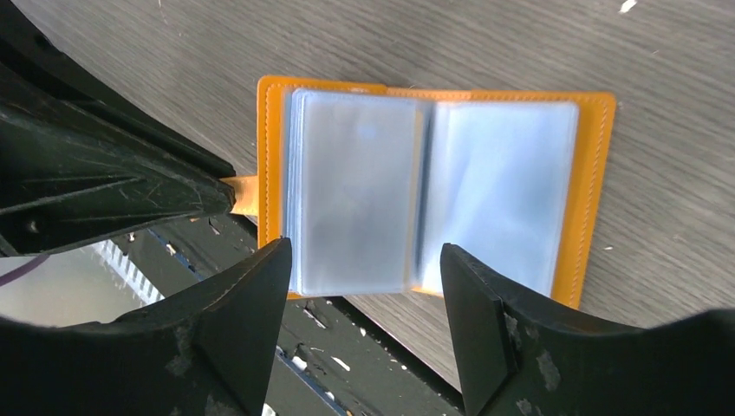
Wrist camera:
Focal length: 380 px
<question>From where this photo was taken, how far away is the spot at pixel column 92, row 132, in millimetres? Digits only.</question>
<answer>129</answer>
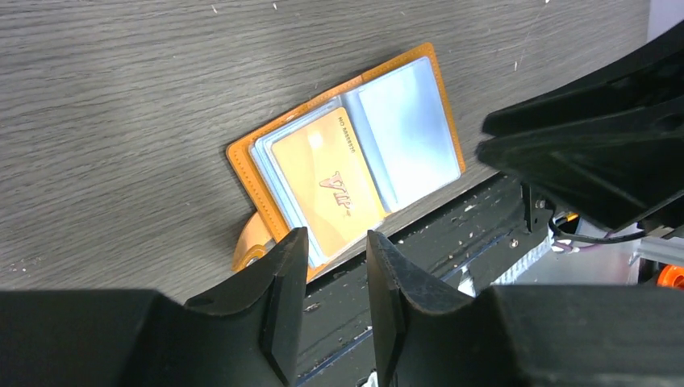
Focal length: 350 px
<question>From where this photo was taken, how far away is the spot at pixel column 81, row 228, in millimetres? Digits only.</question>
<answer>162</answer>
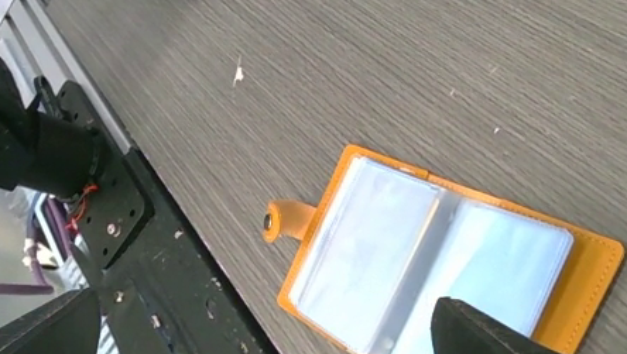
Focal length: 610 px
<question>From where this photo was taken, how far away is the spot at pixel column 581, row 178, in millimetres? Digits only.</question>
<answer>284</answer>
